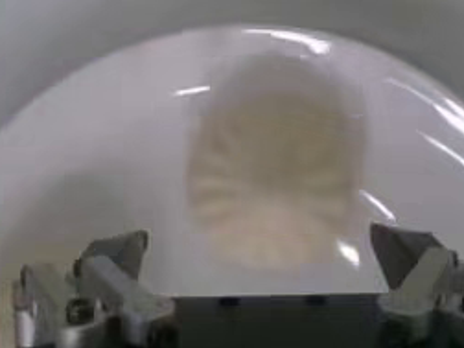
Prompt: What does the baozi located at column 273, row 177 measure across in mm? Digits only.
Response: 83

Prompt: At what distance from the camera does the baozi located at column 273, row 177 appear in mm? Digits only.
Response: 286

